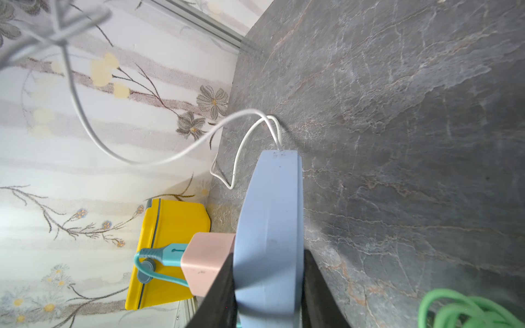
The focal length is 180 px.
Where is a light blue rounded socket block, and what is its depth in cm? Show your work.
Pixel: (268, 254)
Edge pixels: (235, 238), (303, 239)
Span in pixels = √((303 − 235)² + (239 − 238)²) = 68 px
True span ≈ 2.8 cm
Depth = focal length × true span / span in pixels = 180 × 2.8 / 68 = 7.4 cm
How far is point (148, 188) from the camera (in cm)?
55.8
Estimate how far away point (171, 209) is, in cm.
49.1
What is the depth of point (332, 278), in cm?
16.3
